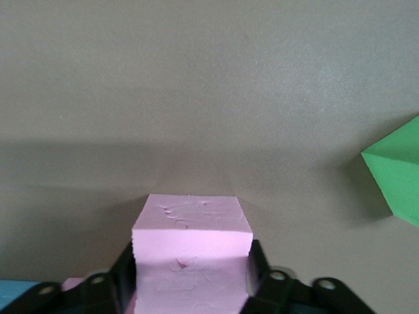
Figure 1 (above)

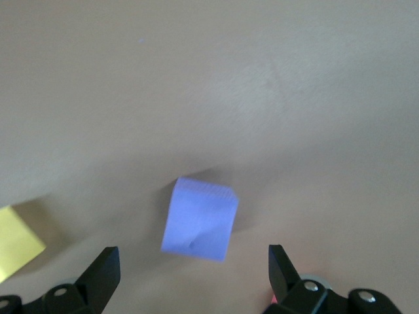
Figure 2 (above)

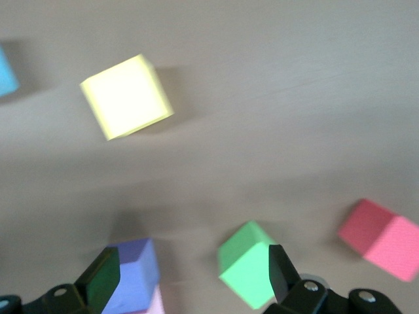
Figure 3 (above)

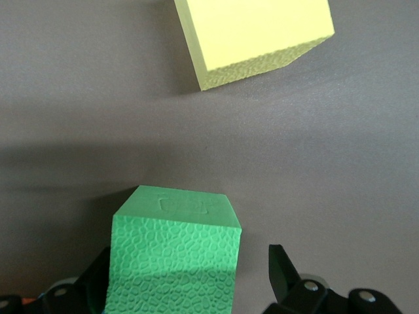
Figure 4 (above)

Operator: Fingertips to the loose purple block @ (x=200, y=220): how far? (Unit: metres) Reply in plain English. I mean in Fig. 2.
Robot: Straight-line range from the fingertips to the loose purple block @ (x=200, y=220): 0.065 meters.
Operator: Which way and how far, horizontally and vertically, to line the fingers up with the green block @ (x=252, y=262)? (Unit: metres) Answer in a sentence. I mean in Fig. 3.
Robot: Along its own axes, the gripper should go toward the green block @ (x=252, y=262) by 0.057 meters to the right and 0.068 meters down.
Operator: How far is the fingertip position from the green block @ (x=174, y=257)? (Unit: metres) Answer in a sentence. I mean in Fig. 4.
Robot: The Euclidean distance from the gripper fingertips to the green block @ (x=174, y=257) is 0.052 meters.
